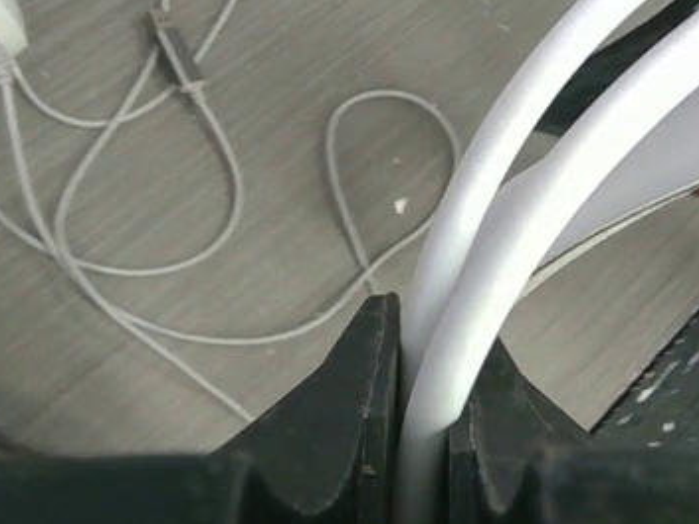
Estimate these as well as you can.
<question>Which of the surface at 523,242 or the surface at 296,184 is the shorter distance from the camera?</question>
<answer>The surface at 523,242</answer>
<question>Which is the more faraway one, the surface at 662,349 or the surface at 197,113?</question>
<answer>The surface at 662,349</answer>
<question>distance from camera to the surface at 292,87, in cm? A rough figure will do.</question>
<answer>50 centimetres</answer>
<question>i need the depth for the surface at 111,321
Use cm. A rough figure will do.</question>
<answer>46 centimetres</answer>
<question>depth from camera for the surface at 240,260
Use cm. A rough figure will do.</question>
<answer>49 centimetres</answer>
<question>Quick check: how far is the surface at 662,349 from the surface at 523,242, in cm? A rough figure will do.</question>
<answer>53 centimetres</answer>
